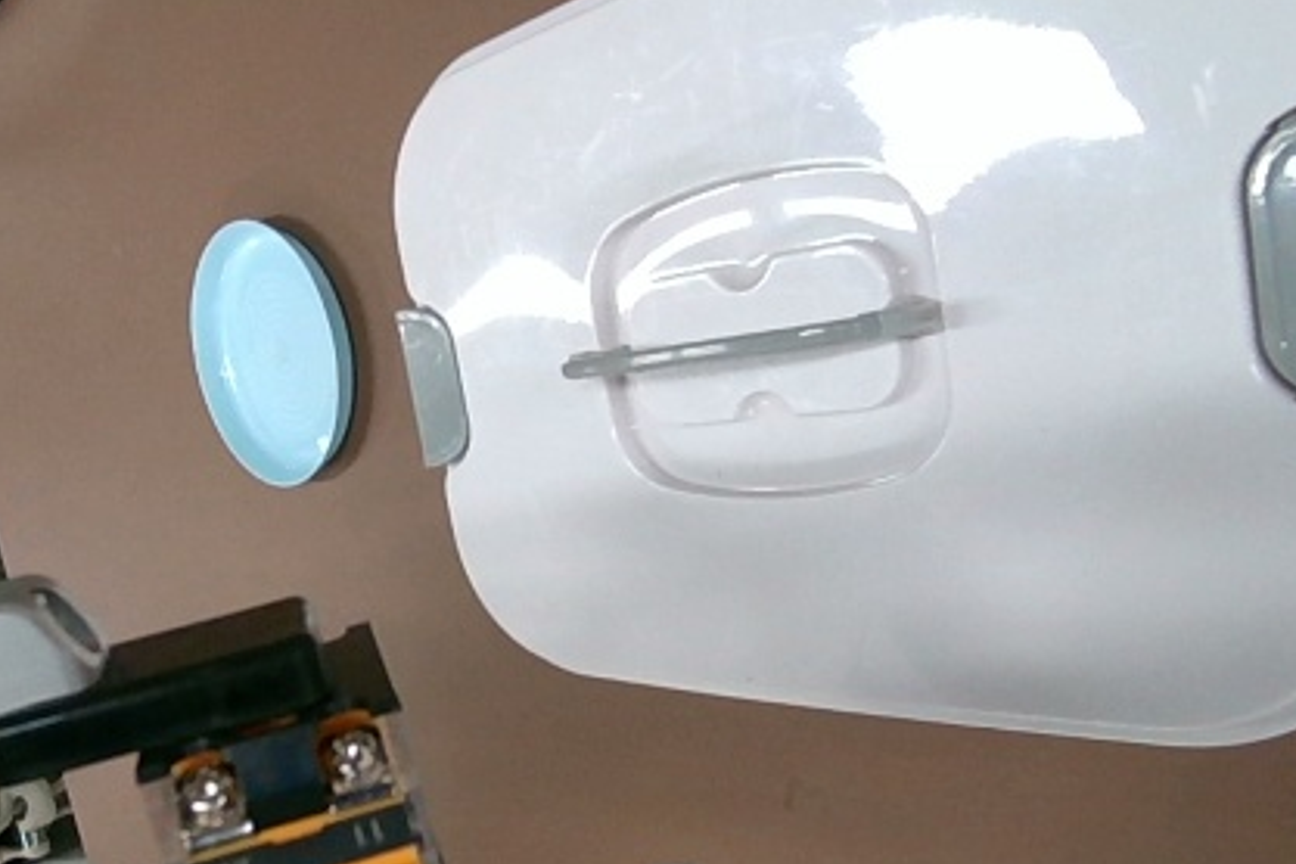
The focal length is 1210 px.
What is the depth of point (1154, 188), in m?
0.281
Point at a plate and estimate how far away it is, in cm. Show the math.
Location: (275, 352)
Endpoints: (240, 220), (304, 480)
Size in pixels = √((304 - 240)² + (480 - 220)²) = 268 px
Physical size ≈ 18.6 cm
Distance from the camera = focal length × physical size / size in pixels = 1210 × 18.6 / 268 = 84.0 cm
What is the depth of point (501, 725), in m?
0.760
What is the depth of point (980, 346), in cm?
32.4
